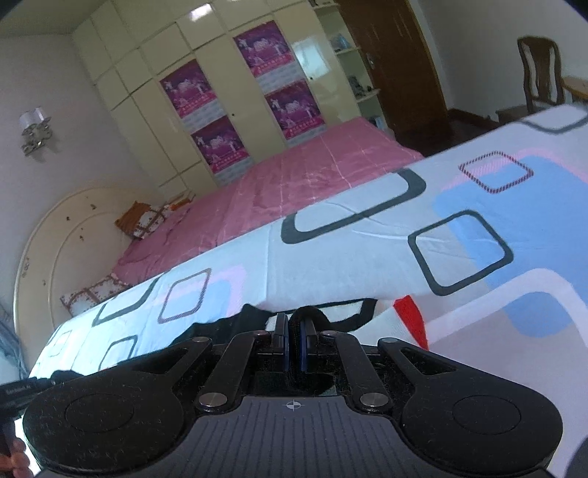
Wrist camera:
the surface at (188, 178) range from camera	2.35 metres
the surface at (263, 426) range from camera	0.05 metres
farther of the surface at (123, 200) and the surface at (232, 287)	The surface at (123, 200)
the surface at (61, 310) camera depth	1.02 metres
